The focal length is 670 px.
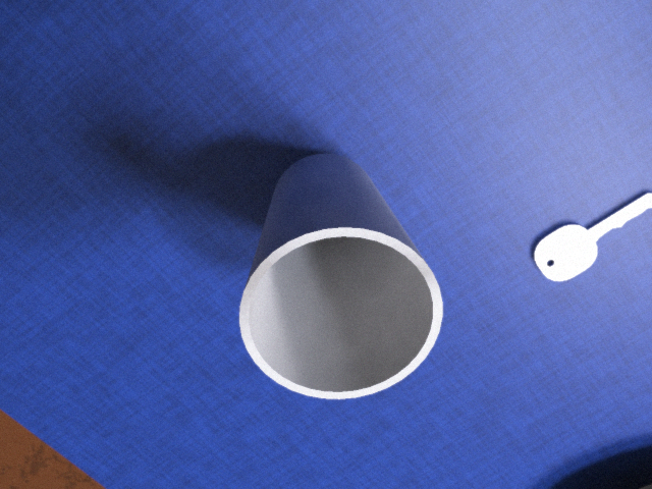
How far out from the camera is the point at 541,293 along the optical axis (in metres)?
0.328

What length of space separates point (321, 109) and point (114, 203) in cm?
10.0

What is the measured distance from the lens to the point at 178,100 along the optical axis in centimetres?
27.4

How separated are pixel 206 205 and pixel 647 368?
9.52 inches

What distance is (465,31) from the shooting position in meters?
0.269

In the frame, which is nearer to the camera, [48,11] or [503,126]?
[48,11]

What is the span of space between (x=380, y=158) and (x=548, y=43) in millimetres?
82

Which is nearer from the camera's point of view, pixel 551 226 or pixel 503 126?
pixel 503 126

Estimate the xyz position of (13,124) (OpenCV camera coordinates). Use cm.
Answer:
(-13.0, -5.0, 27.4)

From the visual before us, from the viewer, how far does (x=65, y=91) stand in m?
0.269

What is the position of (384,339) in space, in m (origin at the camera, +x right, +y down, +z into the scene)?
(0.021, 0.034, 0.242)

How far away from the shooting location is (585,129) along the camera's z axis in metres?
0.291

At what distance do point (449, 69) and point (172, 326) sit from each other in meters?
0.175

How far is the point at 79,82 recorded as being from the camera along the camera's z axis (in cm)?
26.8

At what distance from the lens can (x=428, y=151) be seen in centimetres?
29.1

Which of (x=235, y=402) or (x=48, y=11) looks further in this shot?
(x=235, y=402)

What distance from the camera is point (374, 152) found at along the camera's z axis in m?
0.290
